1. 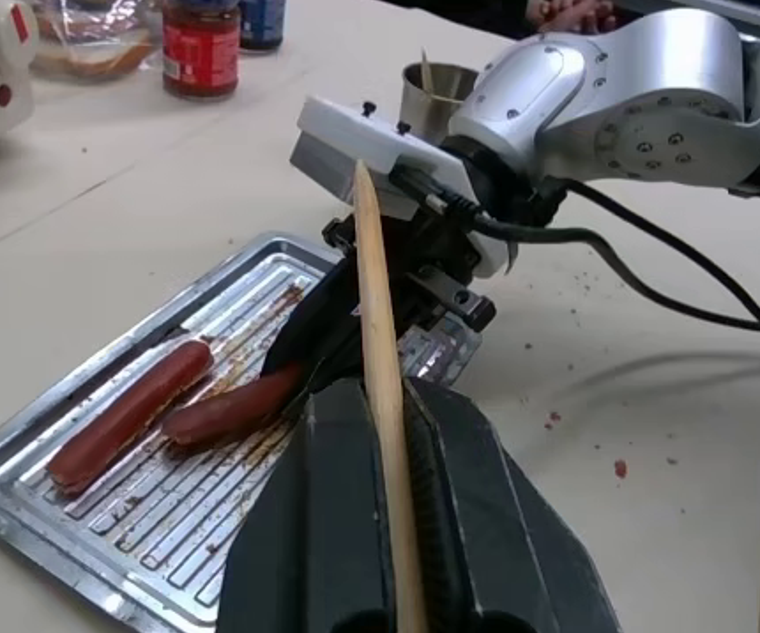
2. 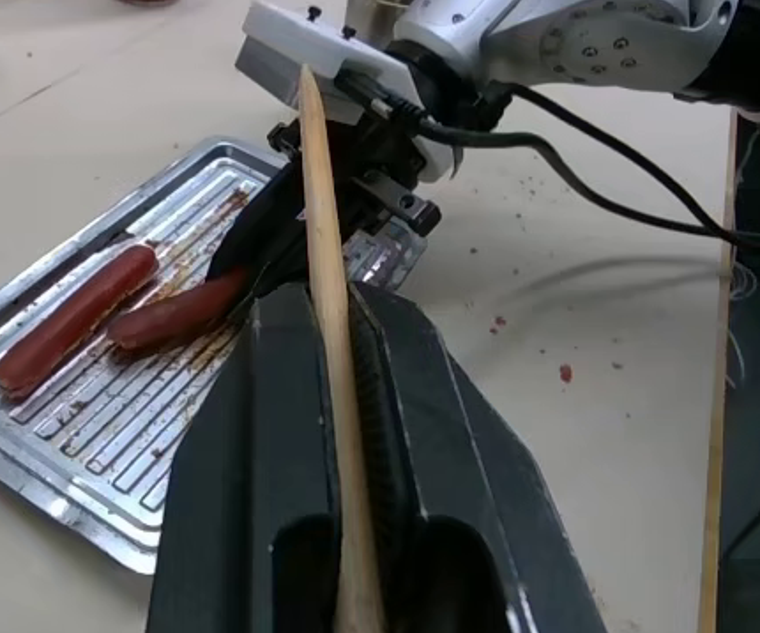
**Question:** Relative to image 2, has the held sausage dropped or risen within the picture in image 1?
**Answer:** dropped

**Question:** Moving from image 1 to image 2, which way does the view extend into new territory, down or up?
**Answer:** down

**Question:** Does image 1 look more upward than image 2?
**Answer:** yes

